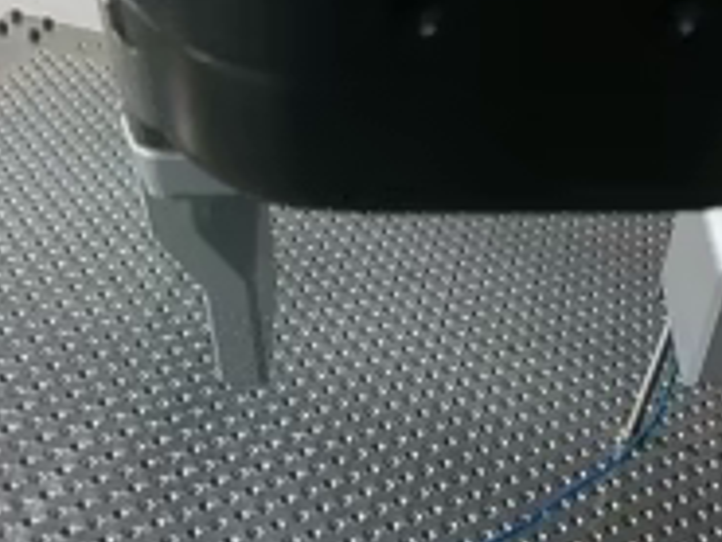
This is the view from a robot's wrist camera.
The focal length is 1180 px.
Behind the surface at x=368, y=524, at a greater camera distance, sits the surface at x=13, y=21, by 45.7cm.
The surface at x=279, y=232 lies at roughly 87.0cm from the camera.
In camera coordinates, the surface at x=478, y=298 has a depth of 83.7cm.
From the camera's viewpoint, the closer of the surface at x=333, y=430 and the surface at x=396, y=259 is the surface at x=333, y=430.
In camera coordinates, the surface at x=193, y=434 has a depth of 67.6cm.
